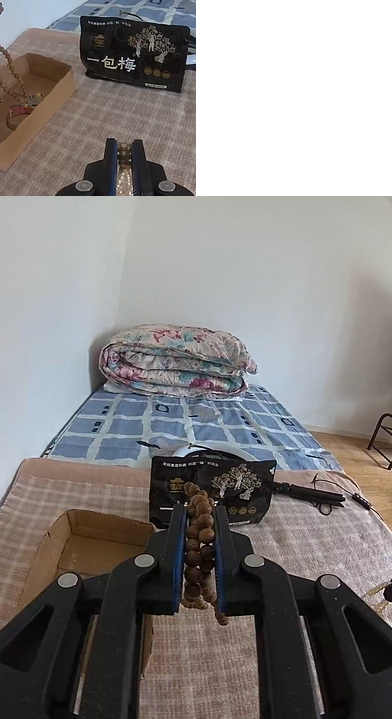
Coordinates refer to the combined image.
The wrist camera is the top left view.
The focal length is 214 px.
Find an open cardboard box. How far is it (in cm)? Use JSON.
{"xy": [35, 124], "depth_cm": 37.2}
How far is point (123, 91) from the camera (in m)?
0.473
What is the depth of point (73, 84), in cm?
46.9
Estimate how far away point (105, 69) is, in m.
0.480
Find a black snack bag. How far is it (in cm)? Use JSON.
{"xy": [135, 55], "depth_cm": 45.2}
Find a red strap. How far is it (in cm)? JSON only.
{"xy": [19, 110], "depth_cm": 36.0}
